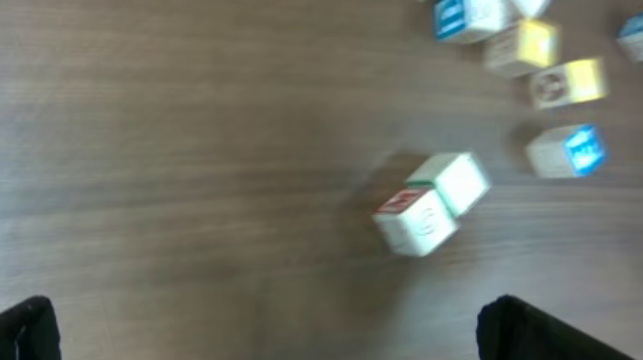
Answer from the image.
1. How far are the gripper fingertips from the cube at pixel 414,221?
approximately 7.2 inches
